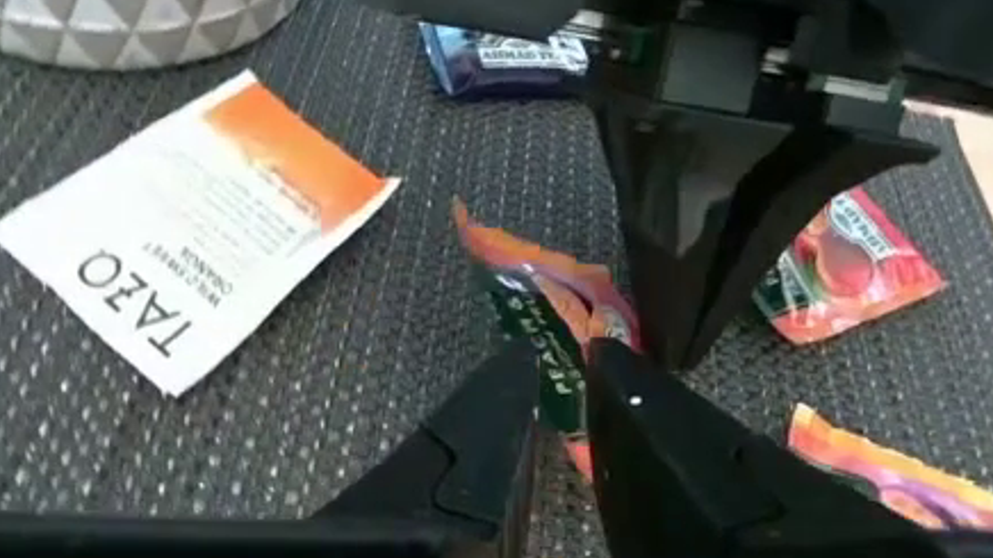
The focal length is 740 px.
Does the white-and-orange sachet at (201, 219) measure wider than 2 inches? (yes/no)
yes
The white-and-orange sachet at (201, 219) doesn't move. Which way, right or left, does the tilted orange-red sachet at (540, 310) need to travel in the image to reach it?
left
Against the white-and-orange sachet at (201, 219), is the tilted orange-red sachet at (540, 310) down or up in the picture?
down
